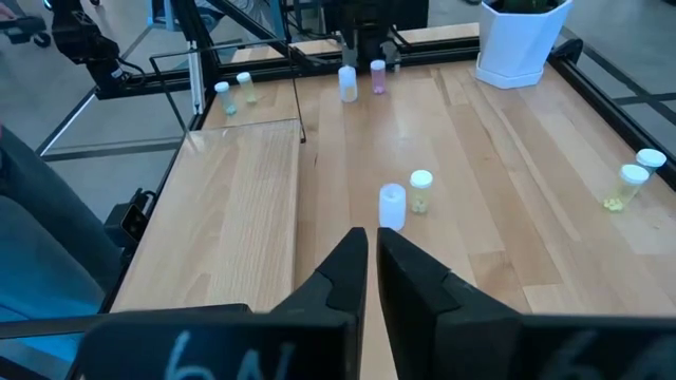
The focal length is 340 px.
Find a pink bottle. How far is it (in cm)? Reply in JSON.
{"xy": [378, 63], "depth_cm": 66.0}
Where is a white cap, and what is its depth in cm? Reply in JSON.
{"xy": [420, 177], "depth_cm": 43.1}
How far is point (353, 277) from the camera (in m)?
0.073
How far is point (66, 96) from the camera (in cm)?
277.0
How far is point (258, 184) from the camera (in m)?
0.478
